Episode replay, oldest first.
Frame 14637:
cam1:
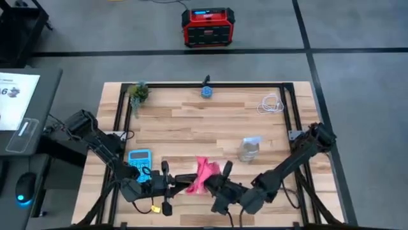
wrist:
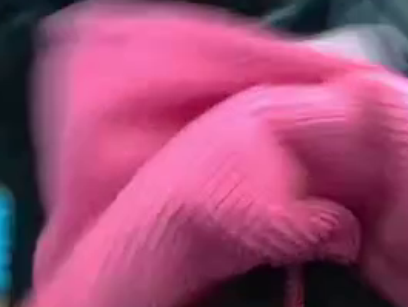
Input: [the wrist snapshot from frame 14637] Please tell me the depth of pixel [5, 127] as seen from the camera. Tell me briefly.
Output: The depth of pixel [5, 127] is 0.18 metres.
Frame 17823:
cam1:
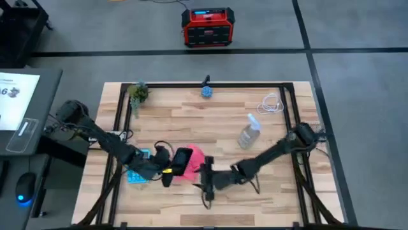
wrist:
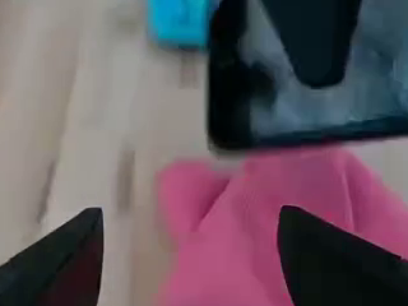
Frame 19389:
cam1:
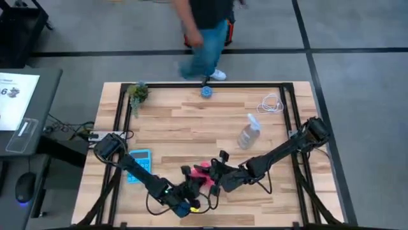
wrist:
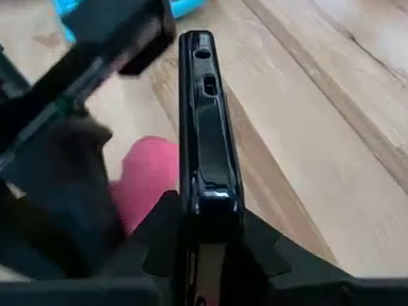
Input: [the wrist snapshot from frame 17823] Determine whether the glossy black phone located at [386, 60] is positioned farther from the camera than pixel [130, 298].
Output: No
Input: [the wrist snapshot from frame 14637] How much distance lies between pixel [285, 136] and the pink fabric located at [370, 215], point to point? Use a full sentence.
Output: The direct distance between pixel [285, 136] and the pink fabric located at [370, 215] works out to 0.02 metres.
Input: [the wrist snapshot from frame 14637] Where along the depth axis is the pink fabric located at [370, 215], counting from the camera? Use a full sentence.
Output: The pink fabric located at [370, 215] has a depth from the camera of 0.09 metres.
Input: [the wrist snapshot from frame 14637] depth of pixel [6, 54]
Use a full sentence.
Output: Relative to the camera, pixel [6, 54] sits at a depth of 0.17 metres.
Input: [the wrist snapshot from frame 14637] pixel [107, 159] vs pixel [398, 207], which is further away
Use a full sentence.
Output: Ranking pixel [107, 159] and pixel [398, 207] by depth, the farther comes out as pixel [107, 159].
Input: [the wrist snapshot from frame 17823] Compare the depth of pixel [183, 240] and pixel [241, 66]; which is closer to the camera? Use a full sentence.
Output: Of pixel [183, 240] and pixel [241, 66], the one in front from the camera's view is pixel [241, 66].
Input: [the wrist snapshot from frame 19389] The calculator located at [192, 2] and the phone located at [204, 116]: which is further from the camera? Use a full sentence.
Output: Seen from the camera, of the calculator located at [192, 2] and the phone located at [204, 116] the further one is the calculator.
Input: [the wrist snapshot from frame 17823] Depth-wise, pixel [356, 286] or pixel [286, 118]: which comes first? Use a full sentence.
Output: Measured from the camera, the closer of pixel [356, 286] and pixel [286, 118] is pixel [356, 286].
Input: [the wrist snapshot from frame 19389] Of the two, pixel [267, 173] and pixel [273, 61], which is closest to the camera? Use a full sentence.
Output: Between pixel [267, 173] and pixel [273, 61], the one more in the foreground is pixel [267, 173].
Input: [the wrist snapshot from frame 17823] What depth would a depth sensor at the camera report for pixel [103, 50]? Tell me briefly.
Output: Pixel [103, 50] is at a depth of 0.31 metres.
